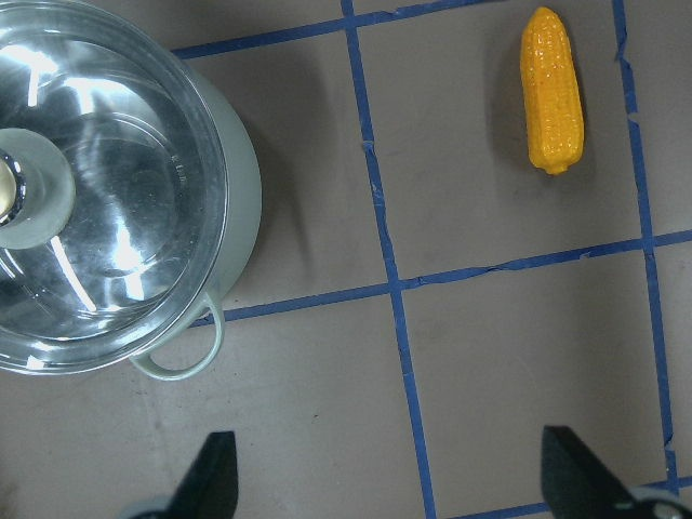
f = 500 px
I want to know how far the surface at 298,289 is from the surface at 39,58. In mm, please.
262
At which pixel can you see a pot, and how far away, in mm? Don't guess: give None if it isn't shown.
107,185, 411 mm
Give me the direct distance from the surface at 601,449 to the surface at 340,69. In mm, please.
426
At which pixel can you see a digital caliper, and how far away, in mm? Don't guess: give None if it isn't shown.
None
